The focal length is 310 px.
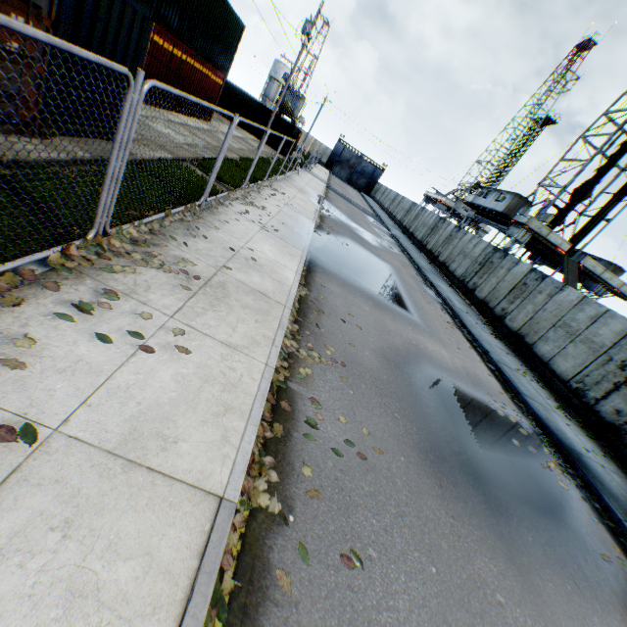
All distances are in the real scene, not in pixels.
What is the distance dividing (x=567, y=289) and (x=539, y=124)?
182ft

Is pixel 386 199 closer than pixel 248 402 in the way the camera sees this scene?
No

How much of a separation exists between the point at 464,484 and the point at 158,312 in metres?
5.03

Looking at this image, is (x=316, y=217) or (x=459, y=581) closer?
(x=459, y=581)

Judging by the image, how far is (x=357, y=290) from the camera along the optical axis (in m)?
9.70

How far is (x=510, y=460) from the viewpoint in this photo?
612 cm

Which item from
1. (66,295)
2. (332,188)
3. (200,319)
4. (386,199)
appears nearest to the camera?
(66,295)

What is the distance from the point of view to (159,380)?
311 cm

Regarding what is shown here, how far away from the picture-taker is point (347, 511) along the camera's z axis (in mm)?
3293

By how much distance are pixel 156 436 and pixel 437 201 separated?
6268 cm

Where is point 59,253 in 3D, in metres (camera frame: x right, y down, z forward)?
(-2.89, -0.69, 3.57)

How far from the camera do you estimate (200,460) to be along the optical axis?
8.82 ft

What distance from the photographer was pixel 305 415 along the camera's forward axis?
4.10 metres

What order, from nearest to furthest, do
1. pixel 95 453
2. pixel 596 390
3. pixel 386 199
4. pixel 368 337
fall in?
pixel 95 453
pixel 368 337
pixel 596 390
pixel 386 199

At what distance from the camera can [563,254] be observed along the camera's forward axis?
1047 inches

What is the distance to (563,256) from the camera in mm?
26438

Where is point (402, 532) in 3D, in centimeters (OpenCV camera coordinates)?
(98, 241, 345)

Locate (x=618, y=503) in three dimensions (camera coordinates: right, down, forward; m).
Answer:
(6.57, 4.08, 6.75)

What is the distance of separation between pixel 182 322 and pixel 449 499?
428 cm

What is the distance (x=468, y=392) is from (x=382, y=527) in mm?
5471

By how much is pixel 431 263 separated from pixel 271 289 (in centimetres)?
2254

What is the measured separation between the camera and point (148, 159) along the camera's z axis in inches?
344

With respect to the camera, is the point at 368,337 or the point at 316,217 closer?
the point at 368,337
